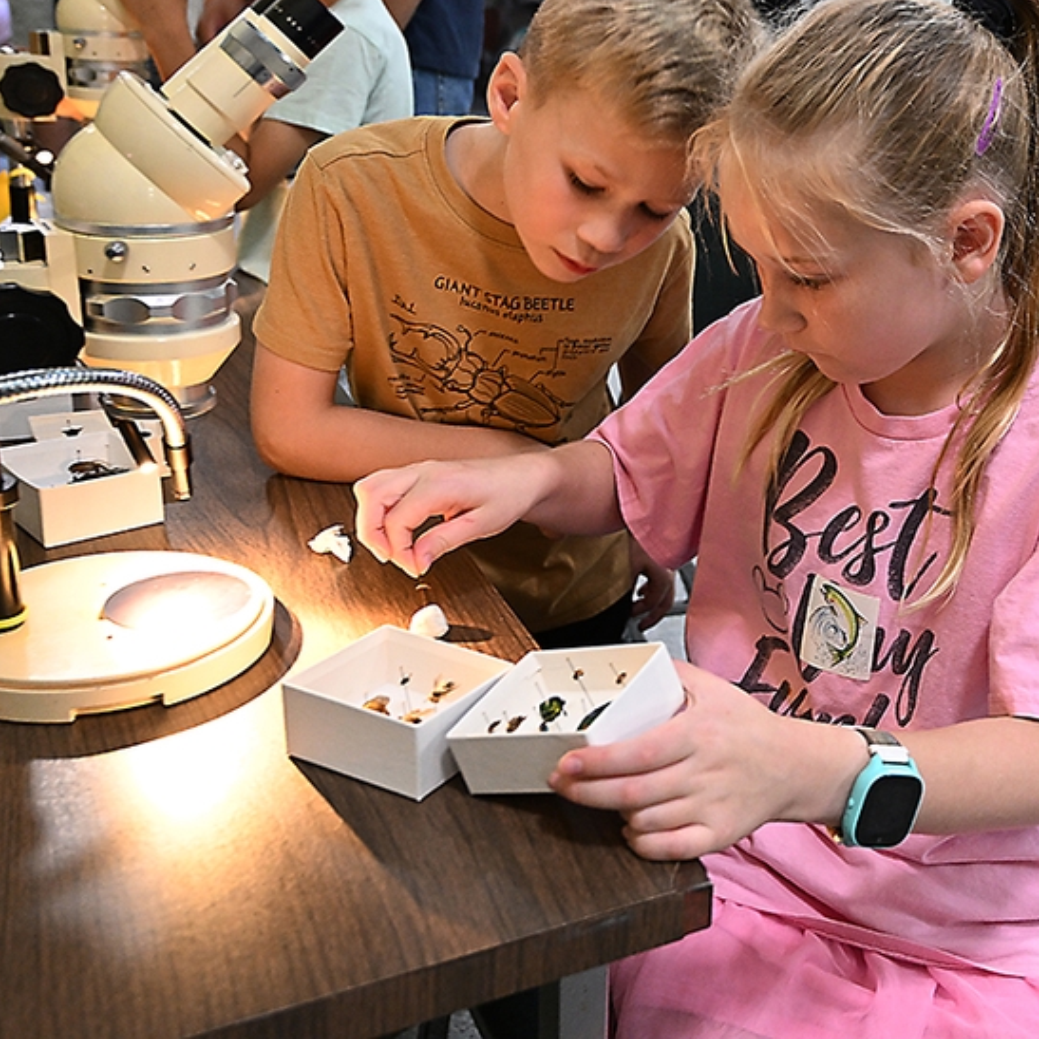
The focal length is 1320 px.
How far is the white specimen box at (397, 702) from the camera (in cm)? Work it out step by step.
Endpoints: (282, 703), (455, 764)
Physical span ≈ 10.4 cm
Span in the image = sqrt((455 - 282)^2 + (764 - 703)^2) = 183 px
Depth = focal length * physical span / span in the image = 1320 * 10.4 / 183 = 75.0 cm
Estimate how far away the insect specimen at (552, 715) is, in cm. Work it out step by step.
Endpoints: (565, 700), (539, 730)
Physical span ≈ 2.3 cm
Span in the image = sqrt((565 - 539)^2 + (730 - 700)^2) = 40 px
Depth = focal length * physical span / span in the image = 1320 * 2.3 / 40 = 75.9 cm
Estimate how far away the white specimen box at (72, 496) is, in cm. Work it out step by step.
Endpoints: (15, 511), (162, 478)
Physical span ≈ 11.8 cm
Span in the image = sqrt((162 - 15)^2 + (511 - 478)^2) = 151 px
Depth = focal length * physical span / span in the image = 1320 * 11.8 / 151 = 103.2 cm
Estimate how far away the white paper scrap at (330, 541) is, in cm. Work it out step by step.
Endpoints: (307, 544), (351, 544)
Physical span ≈ 3.5 cm
Span in the image = 351 - 307 = 44 px
Depth = focal length * physical span / span in the image = 1320 * 3.5 / 44 = 105.0 cm
